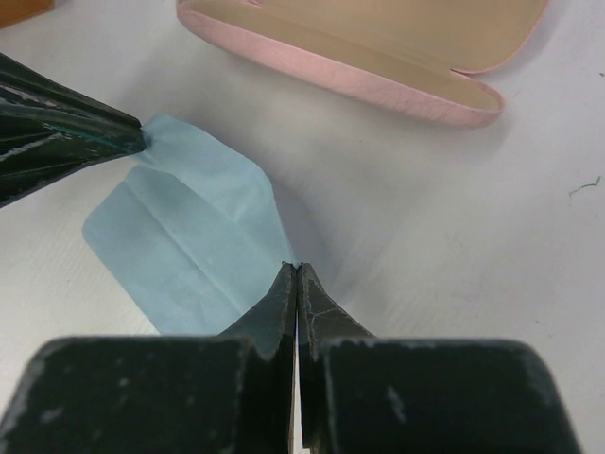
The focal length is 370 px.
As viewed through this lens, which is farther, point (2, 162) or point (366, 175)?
point (366, 175)

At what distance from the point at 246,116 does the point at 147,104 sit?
0.061 meters

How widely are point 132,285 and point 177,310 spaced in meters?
0.031

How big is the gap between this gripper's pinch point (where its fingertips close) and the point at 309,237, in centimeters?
5.2

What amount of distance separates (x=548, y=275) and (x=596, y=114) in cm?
8.5

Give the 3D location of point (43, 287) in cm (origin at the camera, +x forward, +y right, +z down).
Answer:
(21.8, -15.4, 3.5)

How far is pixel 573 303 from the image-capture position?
0.591ft

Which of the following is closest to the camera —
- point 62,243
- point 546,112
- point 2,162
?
point 2,162

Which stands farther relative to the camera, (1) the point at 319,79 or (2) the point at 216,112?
(2) the point at 216,112

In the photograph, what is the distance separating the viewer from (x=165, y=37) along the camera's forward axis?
220 millimetres

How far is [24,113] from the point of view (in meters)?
0.130

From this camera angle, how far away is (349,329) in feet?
0.271

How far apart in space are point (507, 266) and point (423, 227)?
0.148 feet

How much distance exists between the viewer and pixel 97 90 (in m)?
0.223

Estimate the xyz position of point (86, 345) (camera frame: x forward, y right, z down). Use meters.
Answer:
(0.034, -0.020, 0.011)

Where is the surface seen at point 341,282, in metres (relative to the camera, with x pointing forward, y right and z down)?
(0.196, 0.021, 0.029)

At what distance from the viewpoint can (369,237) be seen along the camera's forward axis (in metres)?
0.196

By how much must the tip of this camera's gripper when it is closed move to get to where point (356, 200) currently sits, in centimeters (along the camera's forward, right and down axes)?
(4.8, 3.1, -3.2)

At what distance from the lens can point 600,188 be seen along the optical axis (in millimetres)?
182

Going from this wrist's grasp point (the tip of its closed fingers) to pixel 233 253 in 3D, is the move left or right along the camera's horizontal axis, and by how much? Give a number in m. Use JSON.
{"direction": "left", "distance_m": 0.036}

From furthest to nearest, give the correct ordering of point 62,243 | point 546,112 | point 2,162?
point 62,243, point 546,112, point 2,162

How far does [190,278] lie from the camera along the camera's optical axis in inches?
8.12

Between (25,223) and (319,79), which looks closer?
(319,79)

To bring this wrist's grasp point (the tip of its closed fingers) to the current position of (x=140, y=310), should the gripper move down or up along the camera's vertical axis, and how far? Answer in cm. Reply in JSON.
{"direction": "down", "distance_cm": 3.0}

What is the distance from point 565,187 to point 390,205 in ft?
0.286

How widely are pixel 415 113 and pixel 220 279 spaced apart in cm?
13.0

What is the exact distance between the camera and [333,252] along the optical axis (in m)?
0.197
